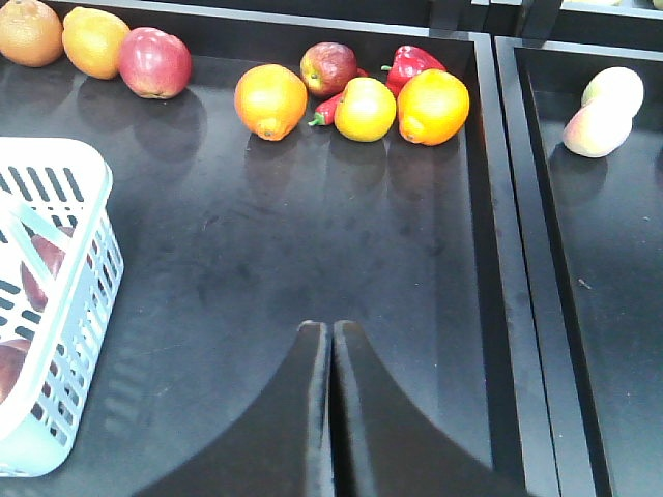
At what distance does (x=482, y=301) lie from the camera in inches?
21.21

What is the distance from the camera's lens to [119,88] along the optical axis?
74.6 centimetres

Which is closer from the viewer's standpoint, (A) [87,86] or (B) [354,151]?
(B) [354,151]

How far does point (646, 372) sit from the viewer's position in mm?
493

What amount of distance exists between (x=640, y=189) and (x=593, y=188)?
5.9cm

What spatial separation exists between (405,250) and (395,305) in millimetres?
76

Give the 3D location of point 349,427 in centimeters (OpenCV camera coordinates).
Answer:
(0.2, 2.9, 7.7)

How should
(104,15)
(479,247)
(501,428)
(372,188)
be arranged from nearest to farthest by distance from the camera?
1. (501,428)
2. (479,247)
3. (372,188)
4. (104,15)

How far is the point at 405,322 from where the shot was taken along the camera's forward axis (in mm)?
527

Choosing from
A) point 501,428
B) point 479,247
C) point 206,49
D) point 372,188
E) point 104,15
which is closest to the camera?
point 501,428

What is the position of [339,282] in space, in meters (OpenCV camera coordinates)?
(0.006, 0.055, 0.554)

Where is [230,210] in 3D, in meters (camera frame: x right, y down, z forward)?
(-0.123, -0.025, 0.611)

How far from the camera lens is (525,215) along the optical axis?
1.770ft

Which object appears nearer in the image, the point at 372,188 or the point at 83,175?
the point at 83,175

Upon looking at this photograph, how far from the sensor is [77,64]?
722mm

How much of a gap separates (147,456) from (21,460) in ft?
0.32

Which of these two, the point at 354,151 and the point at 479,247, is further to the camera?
the point at 354,151

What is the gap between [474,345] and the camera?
51.4 centimetres

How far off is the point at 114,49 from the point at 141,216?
269 millimetres

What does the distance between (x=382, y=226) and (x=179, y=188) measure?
252 mm

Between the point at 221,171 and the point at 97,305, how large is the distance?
0.24 metres

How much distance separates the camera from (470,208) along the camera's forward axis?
627 millimetres

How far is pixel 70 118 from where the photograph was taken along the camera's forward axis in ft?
2.30
